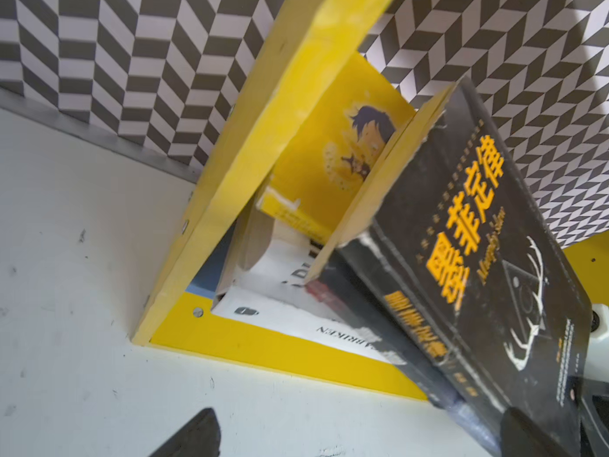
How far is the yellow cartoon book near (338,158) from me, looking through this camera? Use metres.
0.176 m.
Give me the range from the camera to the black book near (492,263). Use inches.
5.9 in.
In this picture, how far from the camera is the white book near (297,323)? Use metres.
0.198 m.
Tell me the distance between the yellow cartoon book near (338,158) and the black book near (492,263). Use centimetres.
10.3 cm.
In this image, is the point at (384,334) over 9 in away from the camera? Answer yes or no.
No.
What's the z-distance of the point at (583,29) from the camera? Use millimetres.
281 mm.
